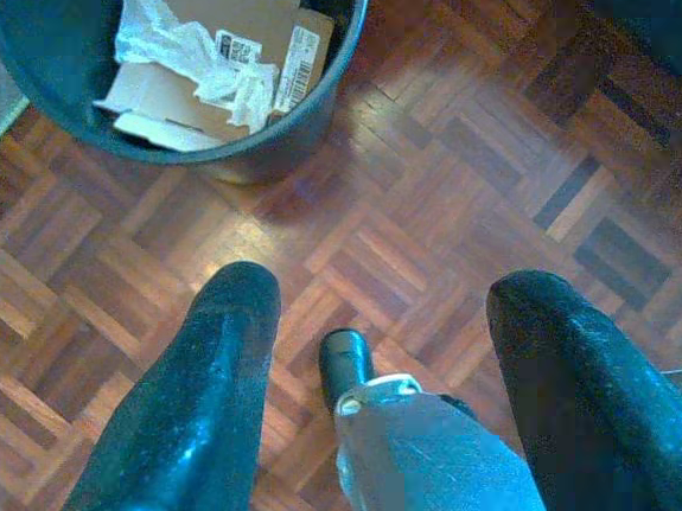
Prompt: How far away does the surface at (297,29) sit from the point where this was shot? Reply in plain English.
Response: Its depth is about 509 mm.

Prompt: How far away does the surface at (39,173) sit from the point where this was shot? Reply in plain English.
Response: Its depth is about 650 mm.

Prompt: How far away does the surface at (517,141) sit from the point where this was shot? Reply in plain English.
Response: Its depth is about 650 mm.

